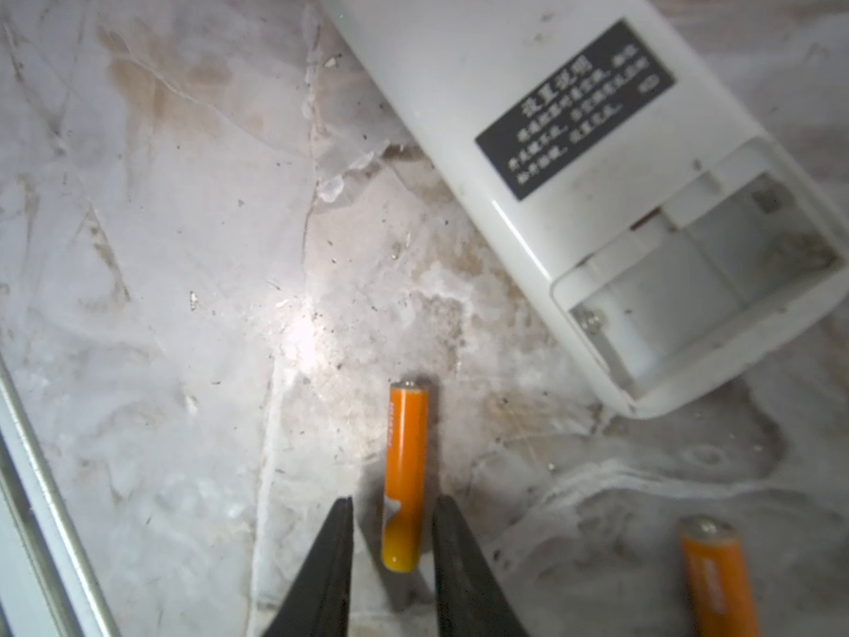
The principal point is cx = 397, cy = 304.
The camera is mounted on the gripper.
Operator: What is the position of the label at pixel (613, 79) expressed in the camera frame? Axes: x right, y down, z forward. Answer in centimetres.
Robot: 4.6, -4.5, 7.6
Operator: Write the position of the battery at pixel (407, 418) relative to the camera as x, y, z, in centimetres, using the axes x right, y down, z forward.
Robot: 0.4, 2.6, 9.2
